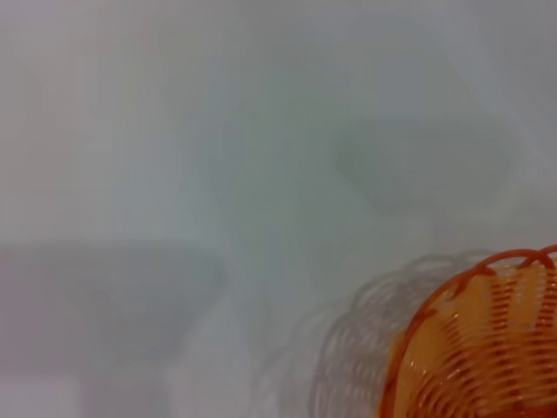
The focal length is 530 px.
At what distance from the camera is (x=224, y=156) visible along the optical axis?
282 millimetres

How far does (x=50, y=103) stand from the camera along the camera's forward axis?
10.86 inches

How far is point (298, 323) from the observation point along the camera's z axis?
25.9 centimetres

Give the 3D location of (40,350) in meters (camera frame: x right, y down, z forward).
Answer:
(-0.102, 0.061, 0.236)

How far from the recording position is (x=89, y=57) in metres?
0.289

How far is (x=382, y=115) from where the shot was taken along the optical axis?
1.001 feet

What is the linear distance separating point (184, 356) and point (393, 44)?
218mm

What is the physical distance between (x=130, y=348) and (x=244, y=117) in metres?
0.134

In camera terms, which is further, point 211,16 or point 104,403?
point 211,16

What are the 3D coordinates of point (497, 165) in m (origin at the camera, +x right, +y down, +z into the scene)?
(0.128, -0.026, 0.304)

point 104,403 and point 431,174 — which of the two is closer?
point 104,403

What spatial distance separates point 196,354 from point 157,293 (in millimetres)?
34

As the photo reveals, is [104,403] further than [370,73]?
No

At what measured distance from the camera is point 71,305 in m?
0.245

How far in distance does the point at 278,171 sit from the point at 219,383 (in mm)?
112

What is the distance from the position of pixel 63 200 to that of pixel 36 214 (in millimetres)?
13

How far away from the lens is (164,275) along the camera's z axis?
0.256m

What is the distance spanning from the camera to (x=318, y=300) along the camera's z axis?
0.264 m

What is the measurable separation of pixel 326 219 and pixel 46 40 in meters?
0.179

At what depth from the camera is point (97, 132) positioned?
275 millimetres

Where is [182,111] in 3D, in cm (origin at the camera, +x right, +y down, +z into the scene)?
(-4.9, -5.5, 28.8)
